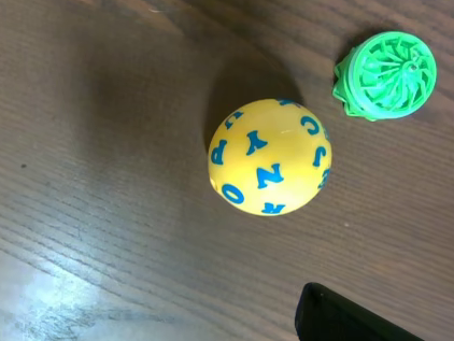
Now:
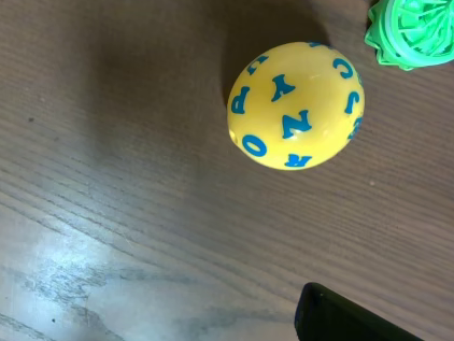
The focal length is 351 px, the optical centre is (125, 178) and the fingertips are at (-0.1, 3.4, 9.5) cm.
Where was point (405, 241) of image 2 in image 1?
[380, 280]
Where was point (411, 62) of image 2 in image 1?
[374, 115]
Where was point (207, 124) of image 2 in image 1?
[190, 170]
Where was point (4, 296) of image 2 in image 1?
out of view
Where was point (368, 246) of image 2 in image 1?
[346, 286]
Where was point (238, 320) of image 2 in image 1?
out of view
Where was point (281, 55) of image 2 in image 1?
[254, 112]
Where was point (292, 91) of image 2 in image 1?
[265, 147]
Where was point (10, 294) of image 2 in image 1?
out of view
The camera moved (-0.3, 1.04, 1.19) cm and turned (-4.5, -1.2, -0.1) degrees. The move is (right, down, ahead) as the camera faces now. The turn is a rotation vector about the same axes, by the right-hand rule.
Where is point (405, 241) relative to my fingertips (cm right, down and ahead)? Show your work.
Match in image 1: (380, 280)
Lens distortion: small
Without the rotation = (380, 280) rotated by (4.5, 1.2, 0.1) degrees = (386, 252)
Parallax in x = 386 − 405 = -19 px
Pixels from centre = 386 − 125 = 261 px
Depth = (focal length × move right − pixels from centre × move ahead) / parallax = (351 × (-0.3) − 261 × 1.19) / (-19) = (-105.3 − 310.59) / (-19) = -415.89 / (-19) = 21.9 cm
Right of the camera ≈ 17.7 cm
Down from the camera ≈ 4.0 cm
Offset = (right, down, depth) − fingertips = (17.7, 4.0, 21.9) − (-0.1, 3.4, 9.5) = (17.8, 0.6, 12.4) cm
Between the fingers? no
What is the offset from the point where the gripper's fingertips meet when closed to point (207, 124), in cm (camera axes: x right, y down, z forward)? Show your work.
Match in image 1: (190, 170)
Lens distortion: small
Without the rotation = (190, 170) rotated by (4.5, 1.2, 0.1) degrees = (198, 142)
Parallax in y = 142 − 124 = 18 px
Pixels from centre = 142 − 178 = -36 px
Depth = (focal length × move down − pixels from centre × move ahead) / parallax = (351 × 1.04 − (-36) × 1.19) / 18 = (365.04 − (-42.84)) / 18 = 407.88 / 18 = 22.7 cm
Right of the camera = (x − centre x) × depth / focal length = (207 − 125) × 22.7 / 351 = 5.3 cm
Down from the camera = (y − centre y) × depth / focal length = (124 − 178) × 22.7 / 351 = -3.5 cm
Offset = (right, down, depth) − fingertips = (5.3, -3.5, 22.7) − (-0.1, 3.4, 9.5) = (5.4, -6.9, 13.2) cm
Between the fingers? no
